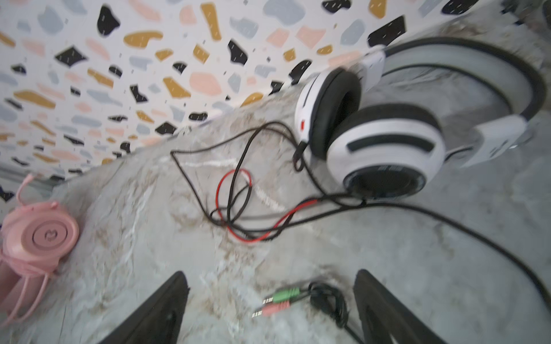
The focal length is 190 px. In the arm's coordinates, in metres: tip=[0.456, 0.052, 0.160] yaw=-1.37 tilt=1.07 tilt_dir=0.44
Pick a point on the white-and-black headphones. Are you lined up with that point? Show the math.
White-and-black headphones: pixel (385, 142)
Spot straight below the gripper: (322, 289)
Offset right in the image ≈ 0.080 m
Offset up in the image ≈ 0.092 m
Image right, in the arm's axes = (cos(yaw), sin(yaw)) = (cos(-1.37), sin(-1.37)) = (0.199, -0.980)
Image up, in the arm's axes = (-sin(yaw), cos(yaw)) = (0.980, 0.199)
Move = offset right × image right + offset up × image up = 0.080 × (0.199, -0.980) + 0.092 × (0.980, 0.199) = (0.106, -0.060) m
New position = tip + move = (0.456, 0.052) + (0.106, -0.060) = (0.562, -0.008) m
Distance to move = √(0.106² + (-0.060)²) = 0.122 m
Lined up (within 0.02 m)? 0.122 ≥ 0.02, so no
